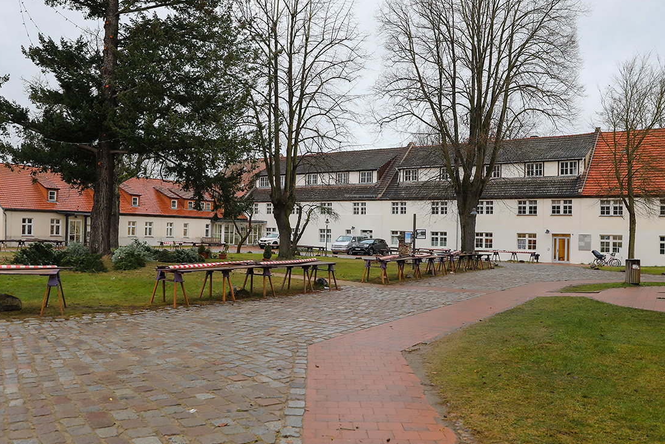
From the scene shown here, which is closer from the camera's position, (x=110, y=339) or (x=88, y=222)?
(x=110, y=339)

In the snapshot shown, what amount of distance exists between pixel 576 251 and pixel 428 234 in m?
11.8

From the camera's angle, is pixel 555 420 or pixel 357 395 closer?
pixel 555 420

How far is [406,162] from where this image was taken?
161 ft

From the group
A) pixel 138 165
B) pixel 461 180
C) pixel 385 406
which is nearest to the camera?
pixel 385 406

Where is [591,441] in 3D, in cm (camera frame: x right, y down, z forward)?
(199, 168, 396)

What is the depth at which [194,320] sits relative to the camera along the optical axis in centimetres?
941

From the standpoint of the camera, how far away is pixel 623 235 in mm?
36398

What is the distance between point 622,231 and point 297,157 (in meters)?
24.5

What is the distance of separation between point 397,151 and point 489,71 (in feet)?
77.5

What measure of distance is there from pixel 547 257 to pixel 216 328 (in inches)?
1400

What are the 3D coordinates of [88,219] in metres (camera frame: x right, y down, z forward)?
(-21.00, -0.20, 42.35)

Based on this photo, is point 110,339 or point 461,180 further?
point 461,180

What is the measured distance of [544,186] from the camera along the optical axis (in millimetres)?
40171

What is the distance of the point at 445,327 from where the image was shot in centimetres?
952

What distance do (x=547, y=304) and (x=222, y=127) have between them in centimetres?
1128

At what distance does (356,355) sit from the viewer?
6.98m

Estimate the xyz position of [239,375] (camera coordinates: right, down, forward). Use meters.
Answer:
(-1.08, 1.77, 5.76)

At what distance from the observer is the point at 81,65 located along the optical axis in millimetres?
17876

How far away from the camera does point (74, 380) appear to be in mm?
5286

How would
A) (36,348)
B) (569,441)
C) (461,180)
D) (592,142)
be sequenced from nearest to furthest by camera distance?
(569,441) < (36,348) < (461,180) < (592,142)

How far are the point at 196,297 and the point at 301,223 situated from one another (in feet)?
131

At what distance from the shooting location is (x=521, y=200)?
4062 centimetres
